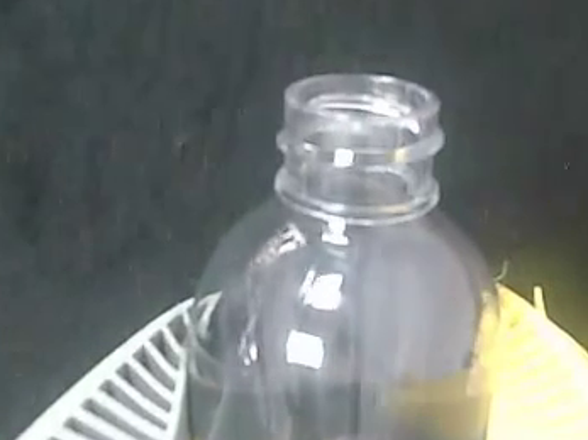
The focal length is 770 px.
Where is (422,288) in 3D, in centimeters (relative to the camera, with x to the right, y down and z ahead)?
(1.6, 0.9, 9.7)

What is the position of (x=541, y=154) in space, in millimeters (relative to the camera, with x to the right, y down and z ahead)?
(70, -18, 213)

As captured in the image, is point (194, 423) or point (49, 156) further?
point (49, 156)

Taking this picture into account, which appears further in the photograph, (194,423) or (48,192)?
(48,192)

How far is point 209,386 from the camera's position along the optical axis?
102 millimetres

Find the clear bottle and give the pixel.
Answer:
(346, 236)

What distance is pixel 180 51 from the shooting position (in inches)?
8.90

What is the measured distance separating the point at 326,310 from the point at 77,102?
0.149 m

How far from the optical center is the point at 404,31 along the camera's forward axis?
225mm

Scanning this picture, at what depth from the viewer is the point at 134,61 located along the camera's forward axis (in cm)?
22.6

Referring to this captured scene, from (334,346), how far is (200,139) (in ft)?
0.437

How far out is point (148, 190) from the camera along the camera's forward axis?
21.5cm

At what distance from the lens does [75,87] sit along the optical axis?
224 mm

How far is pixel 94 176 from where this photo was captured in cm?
21.6

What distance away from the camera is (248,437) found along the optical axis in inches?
3.88

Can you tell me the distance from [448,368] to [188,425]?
35 mm

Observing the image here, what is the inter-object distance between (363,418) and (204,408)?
22 mm

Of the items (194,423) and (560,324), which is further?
(560,324)
